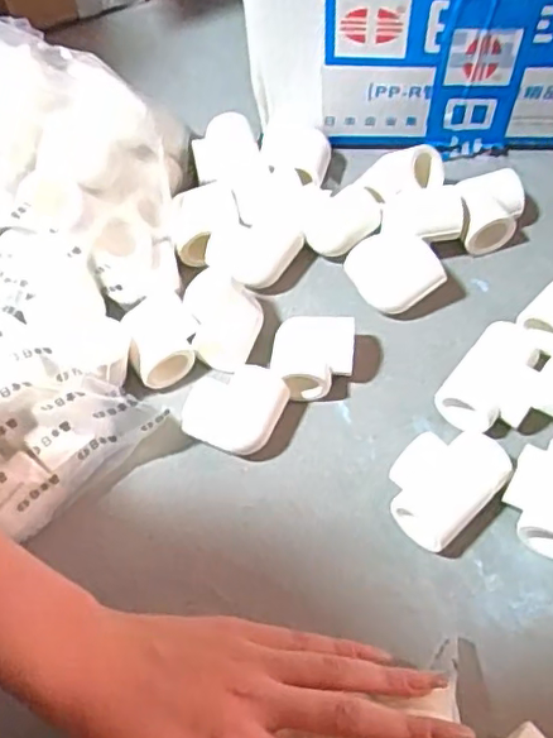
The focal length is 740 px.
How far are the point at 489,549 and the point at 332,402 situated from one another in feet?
0.412

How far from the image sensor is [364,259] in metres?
0.496

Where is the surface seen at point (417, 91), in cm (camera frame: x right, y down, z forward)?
(9.9, -19.6, 52.5)

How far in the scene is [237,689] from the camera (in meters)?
0.315

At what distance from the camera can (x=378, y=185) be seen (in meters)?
0.513

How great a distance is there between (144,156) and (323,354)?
19.0cm

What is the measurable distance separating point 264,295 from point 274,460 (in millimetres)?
122

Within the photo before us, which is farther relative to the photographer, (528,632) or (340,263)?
(340,263)

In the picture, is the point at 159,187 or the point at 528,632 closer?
the point at 528,632

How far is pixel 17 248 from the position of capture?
47.4 centimetres

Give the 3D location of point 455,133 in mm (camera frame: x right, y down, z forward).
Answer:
(134, -176, 556)

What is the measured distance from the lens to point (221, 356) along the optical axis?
0.473 metres

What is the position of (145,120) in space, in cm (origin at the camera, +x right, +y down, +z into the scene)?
(-8.6, -16.4, 49.1)

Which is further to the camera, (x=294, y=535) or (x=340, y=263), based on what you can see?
(x=340, y=263)

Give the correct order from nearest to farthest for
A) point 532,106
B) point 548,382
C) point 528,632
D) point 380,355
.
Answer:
point 528,632 → point 548,382 → point 380,355 → point 532,106

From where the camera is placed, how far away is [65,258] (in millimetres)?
459

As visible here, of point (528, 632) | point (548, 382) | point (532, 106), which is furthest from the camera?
point (532, 106)

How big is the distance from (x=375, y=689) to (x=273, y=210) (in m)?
0.314

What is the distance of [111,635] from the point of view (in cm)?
32.6

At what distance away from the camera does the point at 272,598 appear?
404mm

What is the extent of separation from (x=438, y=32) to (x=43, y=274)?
11.72 inches

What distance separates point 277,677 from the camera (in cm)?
32.3

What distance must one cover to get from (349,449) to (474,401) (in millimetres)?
79
